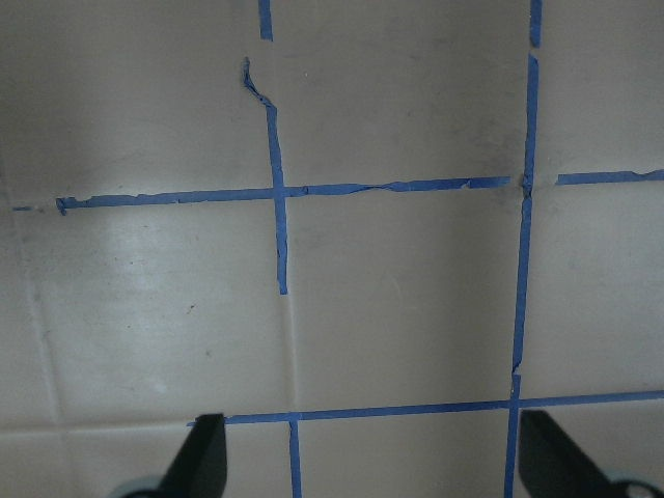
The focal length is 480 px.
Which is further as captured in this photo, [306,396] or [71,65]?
[306,396]

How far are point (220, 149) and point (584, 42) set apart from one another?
34.4 cm

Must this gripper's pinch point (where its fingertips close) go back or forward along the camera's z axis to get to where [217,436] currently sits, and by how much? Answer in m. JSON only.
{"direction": "back", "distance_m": 0.025}

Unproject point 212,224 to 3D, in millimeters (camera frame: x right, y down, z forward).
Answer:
(-121, -20, 459)

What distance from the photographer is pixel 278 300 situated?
48.0 cm

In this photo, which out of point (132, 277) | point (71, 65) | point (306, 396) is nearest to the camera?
point (71, 65)

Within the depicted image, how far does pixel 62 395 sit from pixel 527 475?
0.502 m

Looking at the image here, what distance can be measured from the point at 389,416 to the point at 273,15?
413 mm

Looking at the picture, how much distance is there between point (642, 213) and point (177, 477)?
50.1cm

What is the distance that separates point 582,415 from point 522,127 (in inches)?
12.68

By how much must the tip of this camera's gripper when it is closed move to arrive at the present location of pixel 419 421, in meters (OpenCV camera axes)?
(0.077, 0.131, 0.360)

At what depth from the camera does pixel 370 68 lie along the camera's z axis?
430 mm

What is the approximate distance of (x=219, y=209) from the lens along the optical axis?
45.5 cm

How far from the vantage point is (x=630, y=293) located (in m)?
0.492

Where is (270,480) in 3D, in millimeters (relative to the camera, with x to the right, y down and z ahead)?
(-75, 261, 531)

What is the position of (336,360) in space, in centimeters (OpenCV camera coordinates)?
(-0.2, 11.9, 49.8)

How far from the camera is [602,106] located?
0.445m

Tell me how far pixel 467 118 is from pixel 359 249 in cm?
15.8

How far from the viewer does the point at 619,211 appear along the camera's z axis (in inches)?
18.50

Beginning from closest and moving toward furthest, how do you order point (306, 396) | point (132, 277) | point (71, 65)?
point (71, 65)
point (132, 277)
point (306, 396)

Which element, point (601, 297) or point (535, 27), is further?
point (601, 297)

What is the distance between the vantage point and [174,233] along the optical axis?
46.0 centimetres

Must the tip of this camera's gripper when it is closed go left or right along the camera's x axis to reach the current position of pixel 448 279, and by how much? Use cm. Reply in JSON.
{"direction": "right", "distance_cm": 10.0}

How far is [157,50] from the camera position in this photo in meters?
0.419

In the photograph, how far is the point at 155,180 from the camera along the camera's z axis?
446 millimetres

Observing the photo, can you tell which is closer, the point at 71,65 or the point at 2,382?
the point at 71,65

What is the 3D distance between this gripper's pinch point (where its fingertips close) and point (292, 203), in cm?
31.8
